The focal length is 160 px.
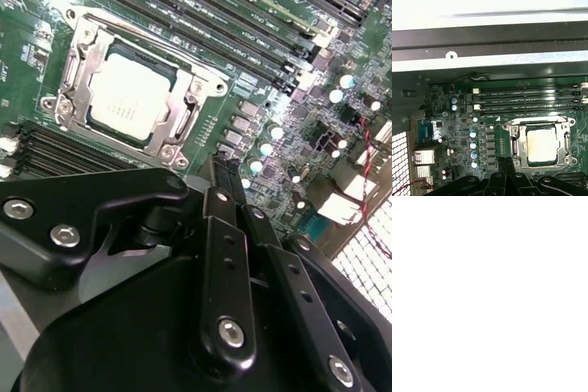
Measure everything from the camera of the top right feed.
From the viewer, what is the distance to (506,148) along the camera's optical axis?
22.2 centimetres

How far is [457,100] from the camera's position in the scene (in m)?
0.224

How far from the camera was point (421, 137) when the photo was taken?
0.215 meters

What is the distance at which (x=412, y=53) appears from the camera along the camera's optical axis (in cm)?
7.5

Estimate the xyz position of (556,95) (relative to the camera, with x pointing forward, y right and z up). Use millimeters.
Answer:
(220, 92, 3)

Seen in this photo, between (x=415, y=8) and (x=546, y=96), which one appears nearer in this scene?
(x=546, y=96)

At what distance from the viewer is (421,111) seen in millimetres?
200

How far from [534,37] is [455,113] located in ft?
0.565

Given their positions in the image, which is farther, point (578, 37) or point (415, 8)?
point (415, 8)

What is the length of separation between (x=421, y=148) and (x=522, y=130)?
0.130 meters

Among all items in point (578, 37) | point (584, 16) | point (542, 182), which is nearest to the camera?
point (578, 37)

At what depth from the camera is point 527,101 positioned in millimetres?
221

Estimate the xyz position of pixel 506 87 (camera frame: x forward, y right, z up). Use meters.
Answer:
(0.223, 0.023, 0.015)

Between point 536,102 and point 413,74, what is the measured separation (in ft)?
0.509

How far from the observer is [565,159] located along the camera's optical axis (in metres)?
0.215

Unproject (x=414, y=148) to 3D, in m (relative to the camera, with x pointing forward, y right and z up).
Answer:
(0.201, -0.094, -0.062)

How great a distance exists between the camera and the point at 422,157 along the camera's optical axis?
0.195m

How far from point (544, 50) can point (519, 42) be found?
0.041 feet

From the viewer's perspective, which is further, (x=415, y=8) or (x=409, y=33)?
(x=415, y=8)

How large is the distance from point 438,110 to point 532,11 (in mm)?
204

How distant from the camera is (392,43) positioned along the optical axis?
0.074m

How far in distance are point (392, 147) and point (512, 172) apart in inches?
4.83

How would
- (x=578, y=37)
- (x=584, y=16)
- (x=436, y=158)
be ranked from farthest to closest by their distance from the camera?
(x=584, y=16) > (x=436, y=158) > (x=578, y=37)
